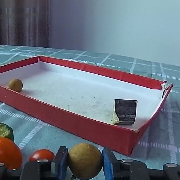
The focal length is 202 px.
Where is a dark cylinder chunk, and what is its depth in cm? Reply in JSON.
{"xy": [125, 112], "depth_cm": 26.4}
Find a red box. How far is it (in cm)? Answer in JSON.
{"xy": [57, 110], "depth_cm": 25.0}
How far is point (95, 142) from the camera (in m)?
0.242
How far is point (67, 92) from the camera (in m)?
0.377
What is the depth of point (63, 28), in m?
1.375
